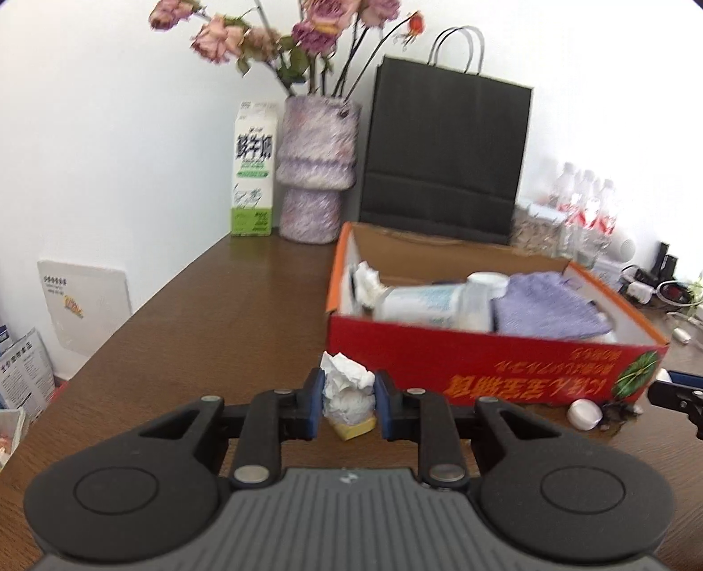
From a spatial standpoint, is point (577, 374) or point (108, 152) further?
point (108, 152)

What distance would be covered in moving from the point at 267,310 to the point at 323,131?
29.3 centimetres

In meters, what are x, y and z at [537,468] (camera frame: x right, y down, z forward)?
(0.039, 0.038, 0.053)

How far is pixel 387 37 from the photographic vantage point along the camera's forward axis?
1.621 feet

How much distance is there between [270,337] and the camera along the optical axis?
29.6cm

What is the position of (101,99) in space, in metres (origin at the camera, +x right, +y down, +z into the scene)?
(-0.596, -0.451, 0.532)

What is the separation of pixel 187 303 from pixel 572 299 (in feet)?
1.297

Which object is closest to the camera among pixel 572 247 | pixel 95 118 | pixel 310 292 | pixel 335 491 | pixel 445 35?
pixel 335 491

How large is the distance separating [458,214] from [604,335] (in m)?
0.338

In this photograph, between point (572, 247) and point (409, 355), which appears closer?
point (409, 355)

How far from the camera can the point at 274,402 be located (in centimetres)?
9.0

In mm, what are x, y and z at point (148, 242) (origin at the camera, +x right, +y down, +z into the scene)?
(-479, -104, 679)

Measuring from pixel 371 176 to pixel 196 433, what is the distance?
48.5 centimetres

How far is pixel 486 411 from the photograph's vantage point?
0.281ft

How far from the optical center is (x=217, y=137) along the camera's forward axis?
1.914 ft

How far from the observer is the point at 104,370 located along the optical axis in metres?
0.213

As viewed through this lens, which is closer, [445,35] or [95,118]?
[445,35]

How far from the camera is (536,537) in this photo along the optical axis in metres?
0.036

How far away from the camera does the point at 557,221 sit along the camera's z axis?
1.641ft

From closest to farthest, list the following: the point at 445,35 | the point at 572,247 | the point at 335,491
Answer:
the point at 335,491, the point at 445,35, the point at 572,247

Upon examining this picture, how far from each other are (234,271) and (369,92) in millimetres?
397

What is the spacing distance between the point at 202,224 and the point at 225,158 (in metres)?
0.153

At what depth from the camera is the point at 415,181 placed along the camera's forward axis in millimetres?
505
